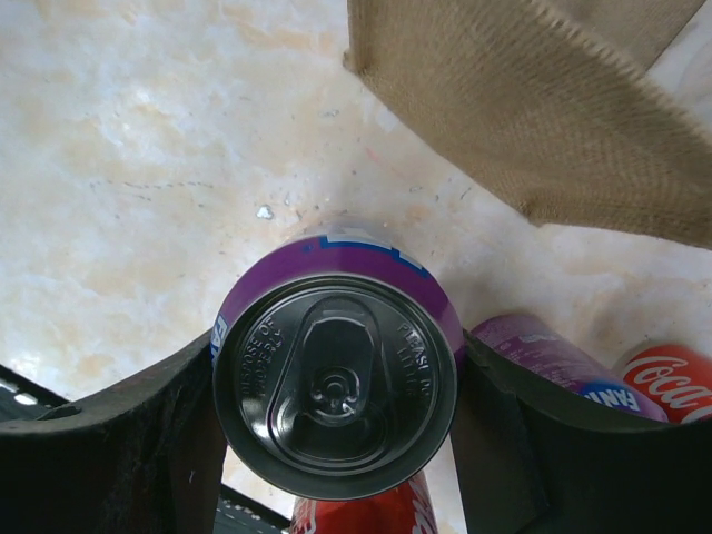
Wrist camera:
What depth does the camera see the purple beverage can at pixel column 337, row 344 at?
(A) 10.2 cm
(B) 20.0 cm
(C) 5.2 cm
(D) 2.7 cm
(A) 10.2 cm
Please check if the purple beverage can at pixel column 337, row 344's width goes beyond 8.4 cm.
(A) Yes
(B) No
(B) No
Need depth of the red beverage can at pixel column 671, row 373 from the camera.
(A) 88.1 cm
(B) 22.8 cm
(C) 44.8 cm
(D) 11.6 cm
(B) 22.8 cm
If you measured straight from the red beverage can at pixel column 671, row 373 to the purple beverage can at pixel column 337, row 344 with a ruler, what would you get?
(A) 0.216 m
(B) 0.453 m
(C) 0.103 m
(A) 0.216 m
